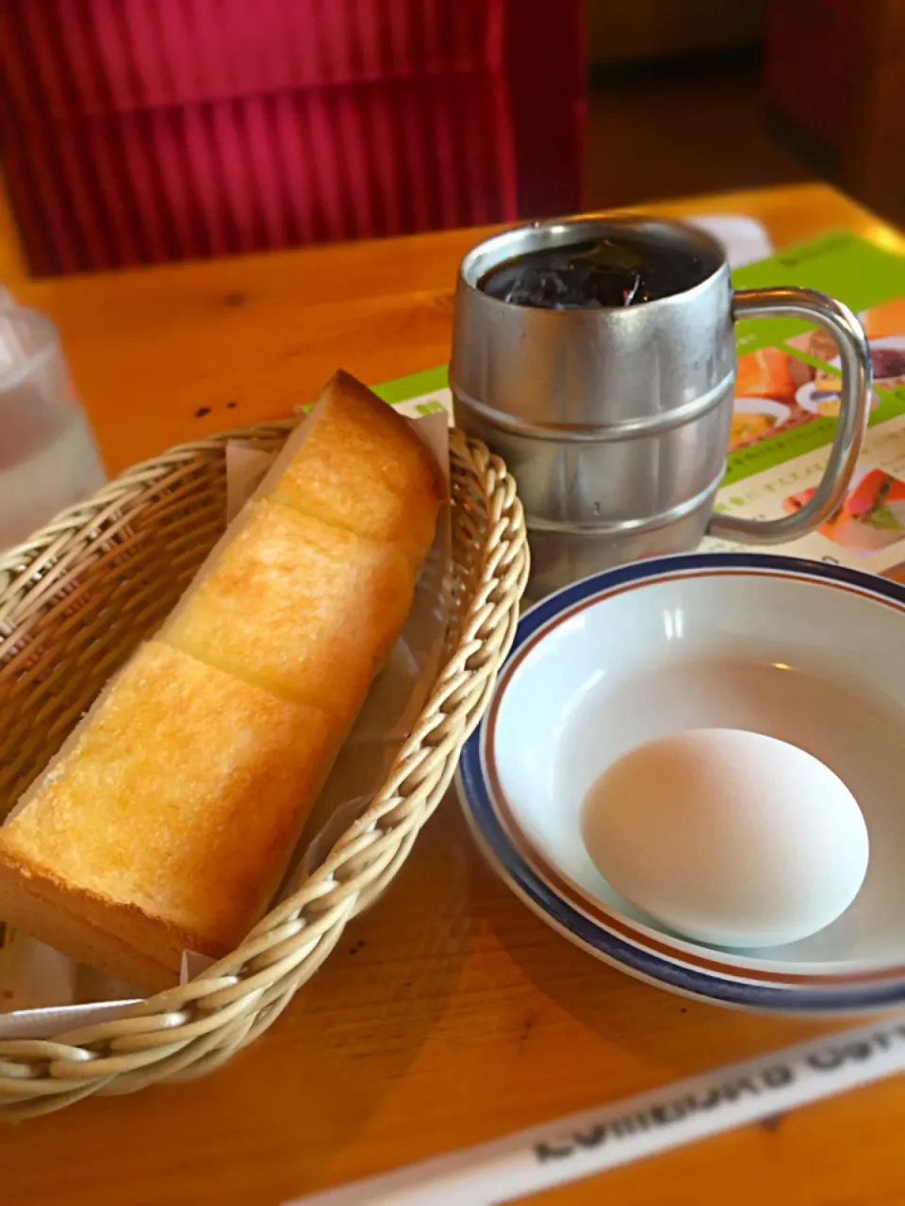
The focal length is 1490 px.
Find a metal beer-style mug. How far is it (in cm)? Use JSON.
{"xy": [632, 401], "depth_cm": 37.9}
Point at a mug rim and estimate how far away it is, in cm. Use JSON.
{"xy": [591, 223], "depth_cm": 41.7}
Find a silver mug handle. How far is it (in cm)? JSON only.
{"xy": [847, 410], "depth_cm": 40.2}
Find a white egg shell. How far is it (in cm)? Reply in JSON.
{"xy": [727, 837], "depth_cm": 32.5}
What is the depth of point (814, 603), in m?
0.39
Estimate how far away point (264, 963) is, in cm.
29.1
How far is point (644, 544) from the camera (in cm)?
41.0
